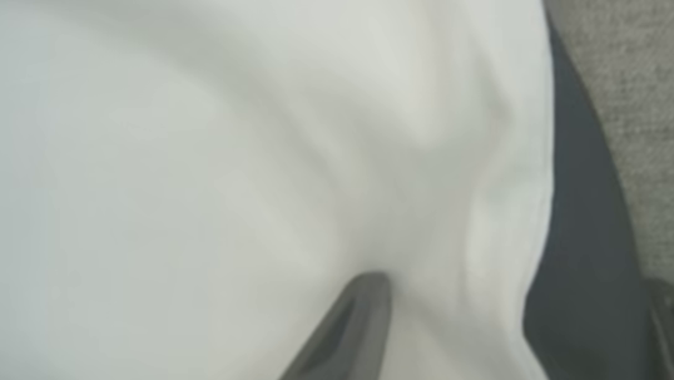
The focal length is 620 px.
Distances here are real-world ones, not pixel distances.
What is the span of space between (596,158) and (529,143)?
11 mm

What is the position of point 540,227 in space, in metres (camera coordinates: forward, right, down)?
(0.091, 0.031, 0.006)

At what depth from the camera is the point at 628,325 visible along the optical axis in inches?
3.29

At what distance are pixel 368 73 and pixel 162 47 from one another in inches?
1.84

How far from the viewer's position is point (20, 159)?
0.502ft

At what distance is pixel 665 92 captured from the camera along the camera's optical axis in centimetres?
8.5

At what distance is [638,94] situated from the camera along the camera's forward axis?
8.7 cm

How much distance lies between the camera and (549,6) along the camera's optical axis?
0.094 m

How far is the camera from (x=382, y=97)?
10.7 centimetres

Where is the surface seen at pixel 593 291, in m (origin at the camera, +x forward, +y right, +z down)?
(0.087, 0.038, 0.015)

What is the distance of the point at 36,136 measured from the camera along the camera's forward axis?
15.1 centimetres

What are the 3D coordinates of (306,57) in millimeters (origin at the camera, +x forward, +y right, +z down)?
(114, -5, -23)

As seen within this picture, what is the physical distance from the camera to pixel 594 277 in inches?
3.42

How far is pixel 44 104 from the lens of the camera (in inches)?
5.88

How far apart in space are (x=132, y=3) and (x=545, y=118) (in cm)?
8.6
